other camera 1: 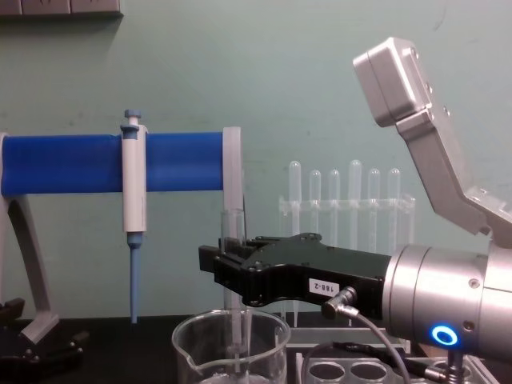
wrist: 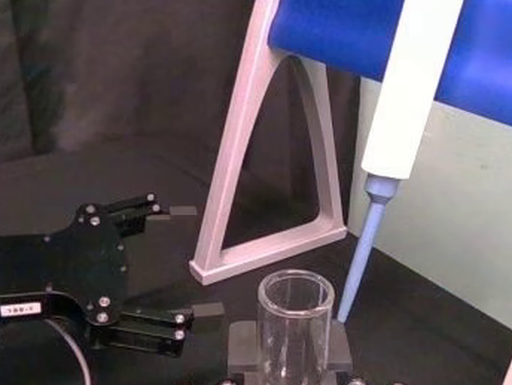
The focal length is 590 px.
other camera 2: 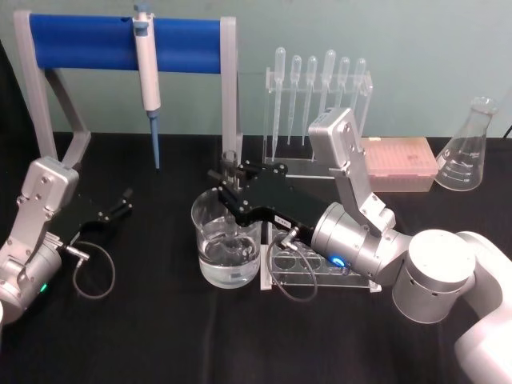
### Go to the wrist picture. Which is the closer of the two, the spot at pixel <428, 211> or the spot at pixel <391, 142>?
the spot at pixel <391, 142>

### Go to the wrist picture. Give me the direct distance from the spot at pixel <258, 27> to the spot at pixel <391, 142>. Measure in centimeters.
~17.9 centimeters

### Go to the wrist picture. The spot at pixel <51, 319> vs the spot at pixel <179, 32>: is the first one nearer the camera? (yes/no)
yes

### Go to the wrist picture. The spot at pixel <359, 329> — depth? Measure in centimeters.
~48.5 centimeters

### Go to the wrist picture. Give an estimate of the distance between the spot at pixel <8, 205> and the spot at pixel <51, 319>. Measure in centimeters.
~33.2 centimeters

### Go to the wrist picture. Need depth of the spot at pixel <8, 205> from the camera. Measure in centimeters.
~63.4 centimeters

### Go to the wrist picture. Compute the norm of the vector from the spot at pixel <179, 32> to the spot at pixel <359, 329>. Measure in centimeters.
~46.5 centimeters

